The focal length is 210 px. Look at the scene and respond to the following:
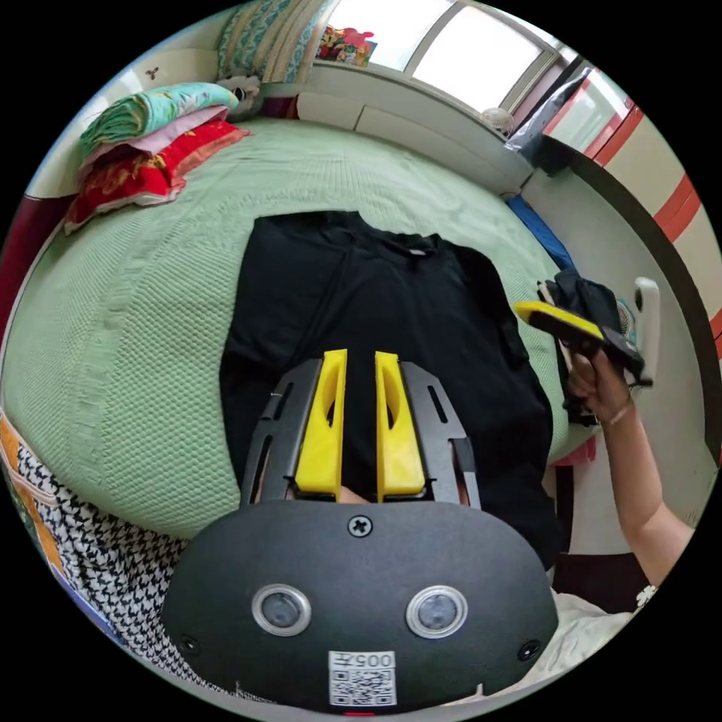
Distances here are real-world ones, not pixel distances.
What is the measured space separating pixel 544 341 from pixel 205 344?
67.2 centimetres

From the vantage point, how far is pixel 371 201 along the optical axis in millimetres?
395

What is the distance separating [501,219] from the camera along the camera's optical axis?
787mm

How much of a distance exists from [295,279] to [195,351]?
14.8cm

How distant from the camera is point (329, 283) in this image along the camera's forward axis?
26.2 centimetres

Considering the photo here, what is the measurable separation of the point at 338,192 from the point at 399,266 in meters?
0.259

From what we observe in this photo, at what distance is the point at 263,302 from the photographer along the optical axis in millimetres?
223

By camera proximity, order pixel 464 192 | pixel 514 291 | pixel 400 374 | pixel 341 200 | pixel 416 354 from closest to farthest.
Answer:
1. pixel 400 374
2. pixel 416 354
3. pixel 341 200
4. pixel 514 291
5. pixel 464 192

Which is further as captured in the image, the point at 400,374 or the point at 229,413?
the point at 229,413

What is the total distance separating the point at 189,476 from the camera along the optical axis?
0.491 ft

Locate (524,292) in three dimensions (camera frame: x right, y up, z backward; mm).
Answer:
(462, 213, -485)

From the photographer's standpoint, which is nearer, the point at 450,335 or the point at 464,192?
the point at 450,335

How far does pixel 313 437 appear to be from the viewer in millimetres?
76

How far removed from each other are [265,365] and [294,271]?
0.425 ft

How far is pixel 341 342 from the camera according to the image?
247 mm

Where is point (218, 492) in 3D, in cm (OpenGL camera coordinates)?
(-14.6, -12.6, -15.7)

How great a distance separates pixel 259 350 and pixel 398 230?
35.6 centimetres

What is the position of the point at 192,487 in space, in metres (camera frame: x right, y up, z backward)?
(-0.174, -0.122, -0.147)

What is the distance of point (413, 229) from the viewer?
15.63 inches

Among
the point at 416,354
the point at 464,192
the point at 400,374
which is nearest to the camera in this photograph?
the point at 400,374

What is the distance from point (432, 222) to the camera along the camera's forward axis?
0.449 metres

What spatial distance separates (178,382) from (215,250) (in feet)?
0.627

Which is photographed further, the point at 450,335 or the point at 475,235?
the point at 475,235
